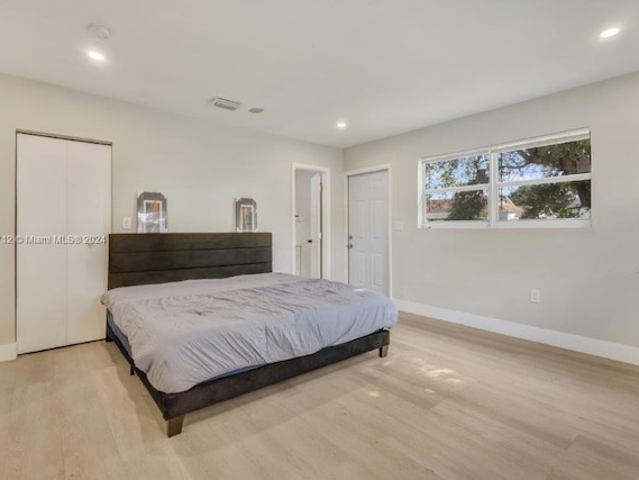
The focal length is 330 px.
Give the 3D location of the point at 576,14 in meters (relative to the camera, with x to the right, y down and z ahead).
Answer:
(1.65, -1.45, 2.10)

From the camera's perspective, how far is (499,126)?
373 centimetres

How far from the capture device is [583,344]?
313cm

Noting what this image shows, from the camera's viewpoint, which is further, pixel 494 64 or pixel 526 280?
pixel 526 280

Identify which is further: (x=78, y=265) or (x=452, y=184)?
(x=452, y=184)

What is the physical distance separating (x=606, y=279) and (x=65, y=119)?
536 cm

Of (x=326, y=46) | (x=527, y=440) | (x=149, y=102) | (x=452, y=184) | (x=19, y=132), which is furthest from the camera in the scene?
(x=452, y=184)

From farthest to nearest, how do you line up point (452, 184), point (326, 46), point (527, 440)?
point (452, 184) > point (326, 46) > point (527, 440)

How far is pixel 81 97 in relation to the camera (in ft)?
10.8

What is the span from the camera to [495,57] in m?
2.64

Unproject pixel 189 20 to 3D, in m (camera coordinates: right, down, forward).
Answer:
(-0.87, -1.46, 2.18)

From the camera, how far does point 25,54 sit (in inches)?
103

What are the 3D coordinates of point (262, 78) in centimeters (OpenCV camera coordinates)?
(-53, -149, 301)

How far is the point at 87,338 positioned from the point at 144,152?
2.07 metres

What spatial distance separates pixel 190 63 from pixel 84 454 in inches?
110

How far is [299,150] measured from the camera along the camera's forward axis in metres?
5.09

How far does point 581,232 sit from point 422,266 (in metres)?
1.80

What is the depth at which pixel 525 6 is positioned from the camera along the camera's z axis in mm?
2039

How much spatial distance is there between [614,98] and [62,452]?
15.9 ft

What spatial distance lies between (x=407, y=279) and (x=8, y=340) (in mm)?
4441

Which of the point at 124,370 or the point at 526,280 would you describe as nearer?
the point at 124,370

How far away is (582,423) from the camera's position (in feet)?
6.59

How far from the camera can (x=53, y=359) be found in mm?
2982
